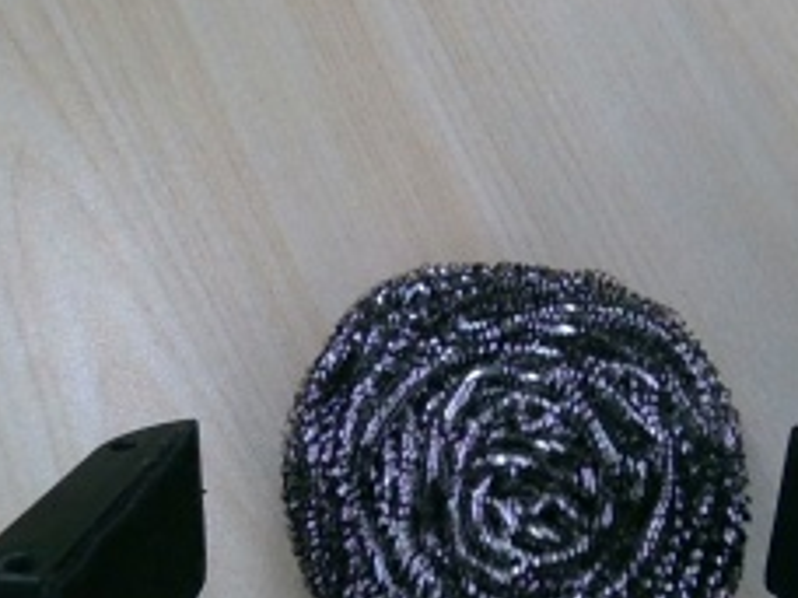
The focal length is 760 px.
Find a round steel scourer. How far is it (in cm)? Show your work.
Position in the image: (519, 480)
Edge pixels: (285, 494), (743, 494)
Size in the image = 743 − 285 = 458 px
Actual size ≈ 5.6 cm
Depth = focal length × actual size ÷ size in the image = 760 × 5.6 ÷ 458 = 9.3 cm
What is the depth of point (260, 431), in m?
0.131
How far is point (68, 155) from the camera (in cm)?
13.9
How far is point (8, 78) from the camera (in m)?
0.142
